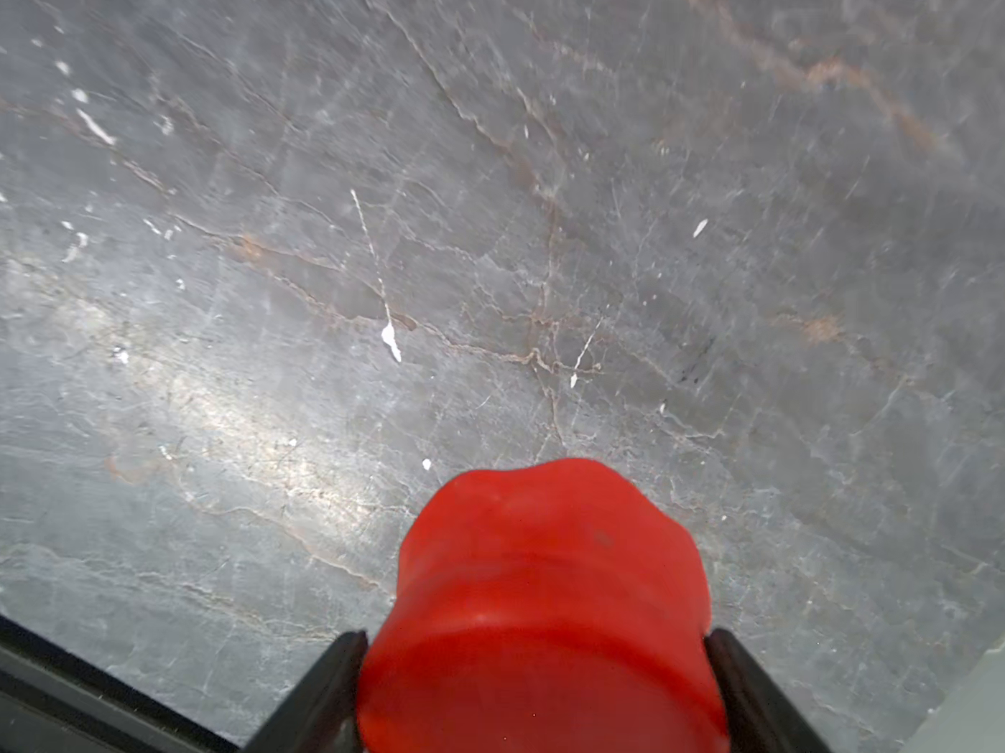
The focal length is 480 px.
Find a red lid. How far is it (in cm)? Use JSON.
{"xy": [539, 690], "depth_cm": 6.8}
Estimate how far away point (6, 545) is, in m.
0.196
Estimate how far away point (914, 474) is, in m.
0.281
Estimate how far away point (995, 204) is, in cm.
25.7
